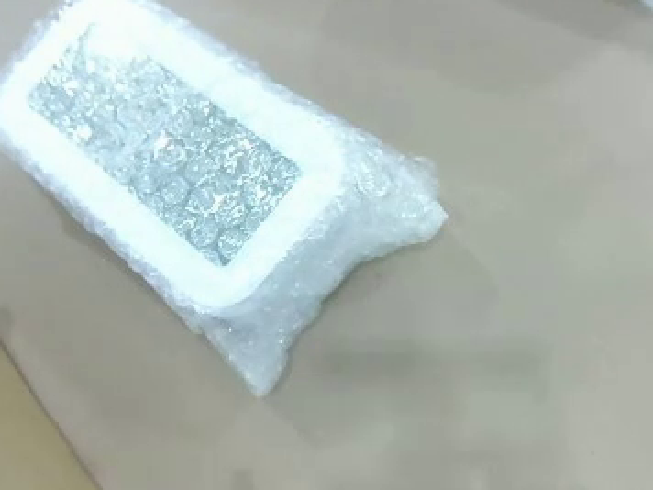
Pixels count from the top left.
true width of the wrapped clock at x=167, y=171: 8 centimetres
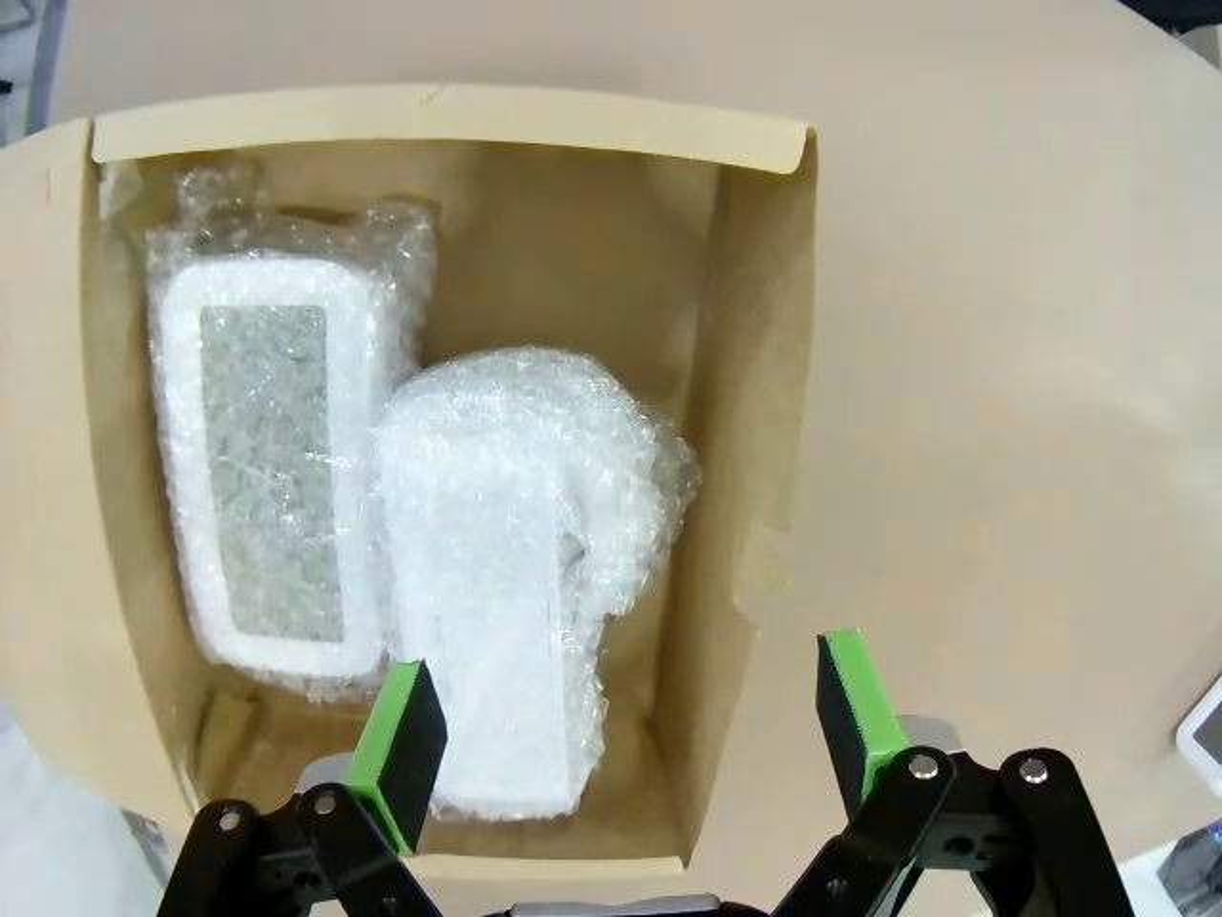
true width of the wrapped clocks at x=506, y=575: 7 centimetres
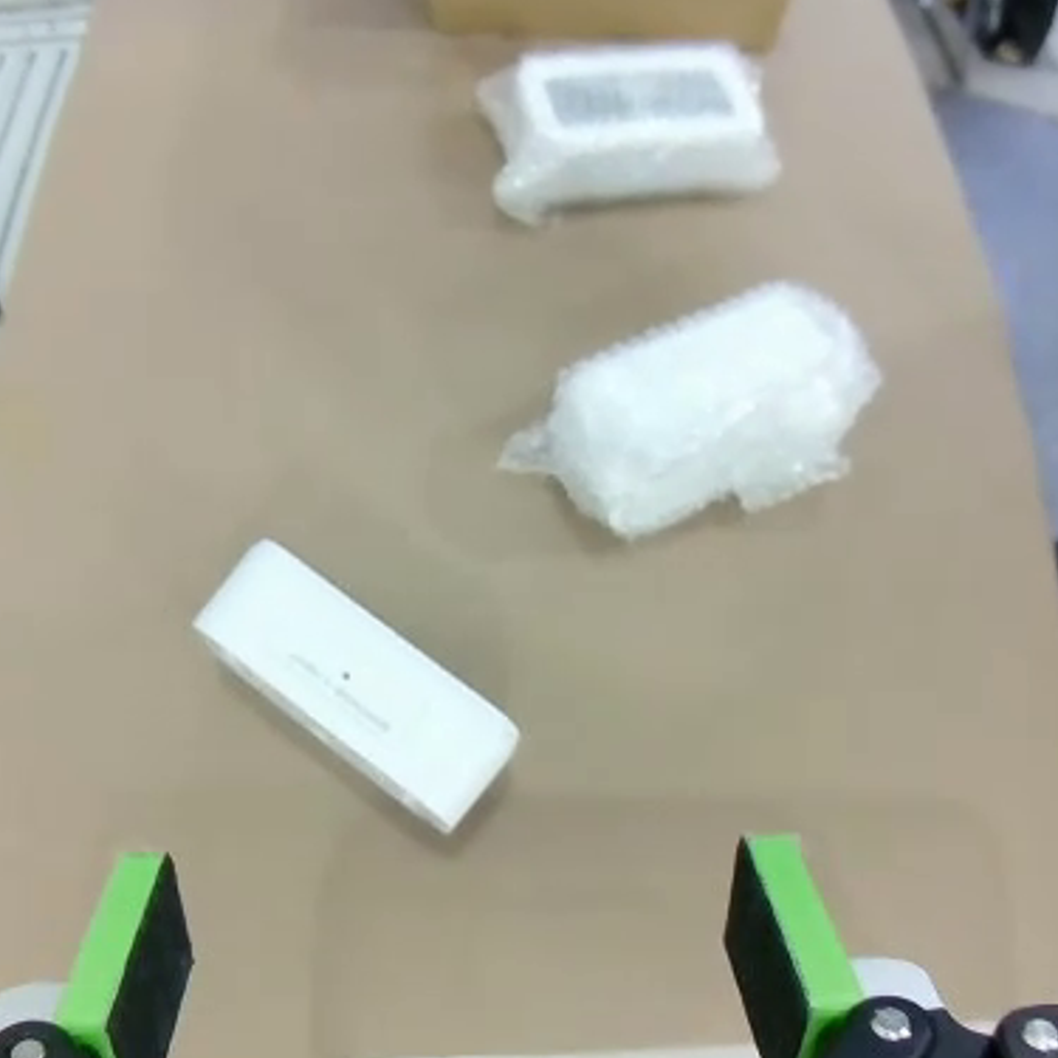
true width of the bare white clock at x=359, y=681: 5 centimetres
